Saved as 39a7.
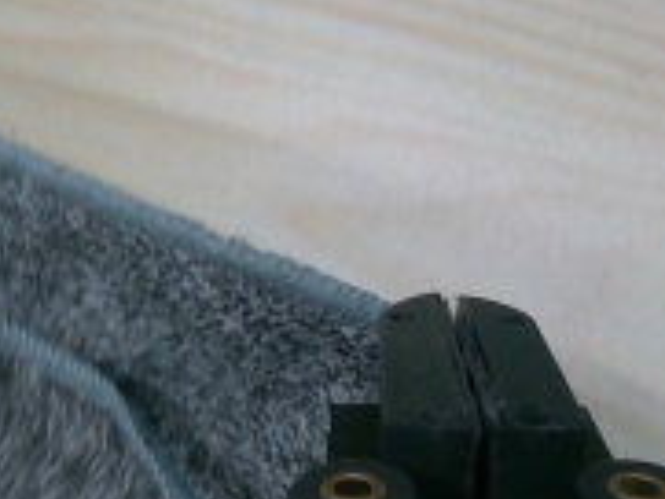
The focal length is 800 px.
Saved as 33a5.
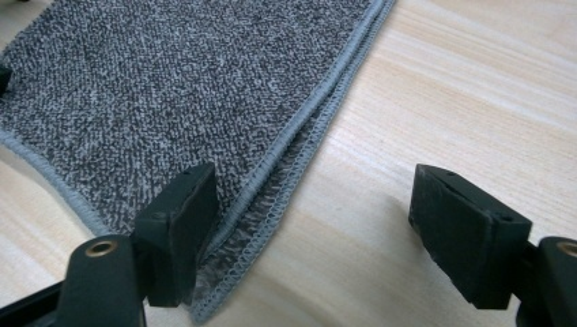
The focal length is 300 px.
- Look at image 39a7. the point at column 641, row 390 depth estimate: 13 cm
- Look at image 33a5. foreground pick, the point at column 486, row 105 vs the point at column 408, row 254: The point at column 408, row 254
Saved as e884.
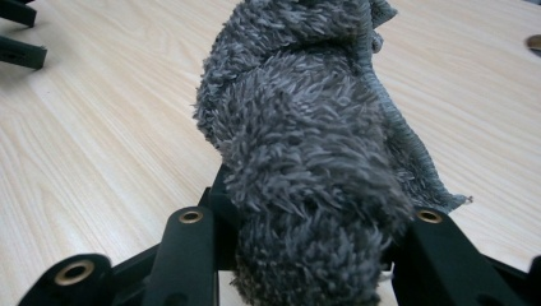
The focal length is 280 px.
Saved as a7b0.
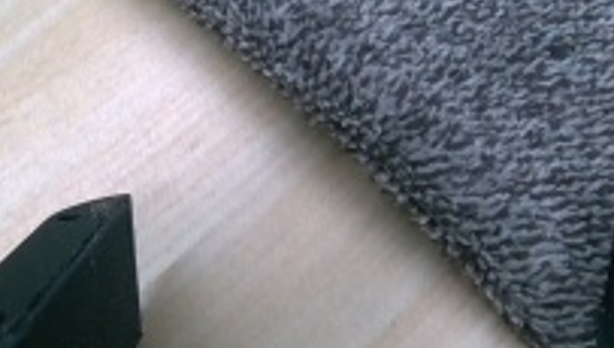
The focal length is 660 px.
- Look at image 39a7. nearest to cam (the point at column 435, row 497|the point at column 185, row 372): The point at column 435, row 497
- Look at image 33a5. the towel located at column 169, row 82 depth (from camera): 12 cm
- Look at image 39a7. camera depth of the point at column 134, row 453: 14 cm
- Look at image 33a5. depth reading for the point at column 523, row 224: 6 cm
